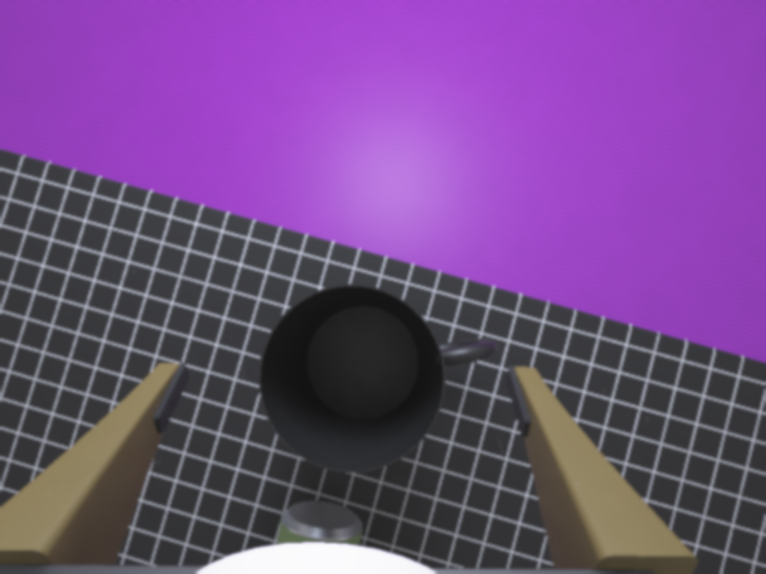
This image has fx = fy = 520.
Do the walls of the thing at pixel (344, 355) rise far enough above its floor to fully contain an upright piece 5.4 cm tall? Yes
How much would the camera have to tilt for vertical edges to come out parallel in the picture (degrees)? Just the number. 86
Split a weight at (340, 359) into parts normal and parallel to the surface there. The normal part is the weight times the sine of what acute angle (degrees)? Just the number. 90
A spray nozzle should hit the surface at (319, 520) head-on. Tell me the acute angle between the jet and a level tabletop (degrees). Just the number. 1
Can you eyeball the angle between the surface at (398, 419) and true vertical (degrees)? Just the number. 7
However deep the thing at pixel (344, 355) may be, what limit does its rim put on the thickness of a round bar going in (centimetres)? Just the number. 9.7
